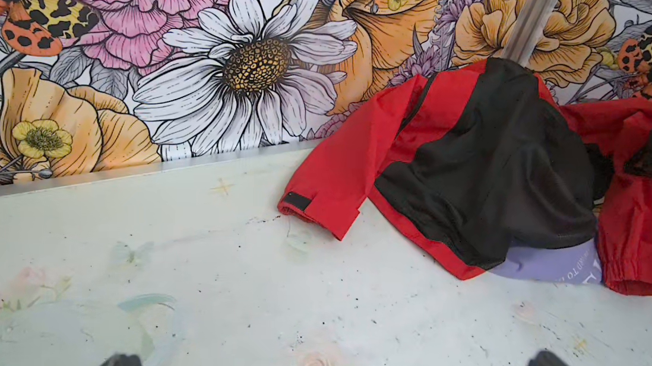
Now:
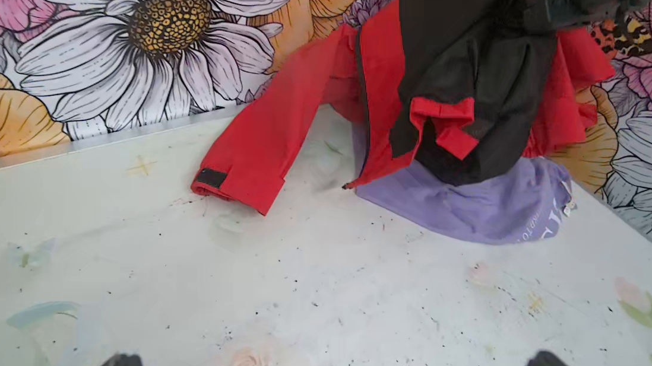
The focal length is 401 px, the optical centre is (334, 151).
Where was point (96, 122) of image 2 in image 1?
[184, 147]
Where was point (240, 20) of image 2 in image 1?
[312, 67]
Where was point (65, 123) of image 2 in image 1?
[160, 146]
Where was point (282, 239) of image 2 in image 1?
[343, 262]
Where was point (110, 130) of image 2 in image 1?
[193, 155]
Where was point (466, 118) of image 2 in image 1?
moved
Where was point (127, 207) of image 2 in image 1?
[212, 221]
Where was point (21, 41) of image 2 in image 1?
[141, 75]
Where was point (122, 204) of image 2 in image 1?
[208, 218]
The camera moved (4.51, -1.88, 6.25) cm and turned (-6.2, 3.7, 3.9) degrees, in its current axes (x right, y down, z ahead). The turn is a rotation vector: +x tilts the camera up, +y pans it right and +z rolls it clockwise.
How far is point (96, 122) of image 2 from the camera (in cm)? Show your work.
Same point in image 1: (184, 147)
Lens distortion: small
Without the rotation = (184, 147) rotated by (6.2, -3.7, -3.9) degrees = (151, 114)
Parallax in x = 151 - 96 = 55 px
Pixels from centre = 151 - 334 = -183 px
Depth = (focal length * move right - pixels from centre * move ahead) / parallax = (401 * 4.51 - (-183) * 6.25) / 55 = (1808.51 - (-1143.75)) / 55 = 2952.26 / 55 = 53.7 cm
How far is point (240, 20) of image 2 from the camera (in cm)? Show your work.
Same point in image 1: (312, 67)
Lens distortion: small, but non-square pixels can throw off triangulation
Estimated depth ≈ 56.2 cm
